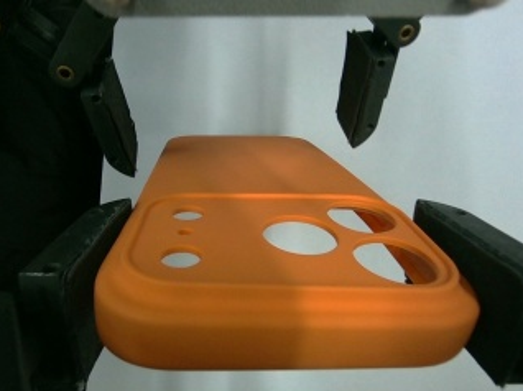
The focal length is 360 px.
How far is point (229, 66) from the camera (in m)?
0.236
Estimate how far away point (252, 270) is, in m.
0.064
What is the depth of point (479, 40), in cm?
25.0
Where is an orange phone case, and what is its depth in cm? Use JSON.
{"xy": [214, 301], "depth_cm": 5.7}
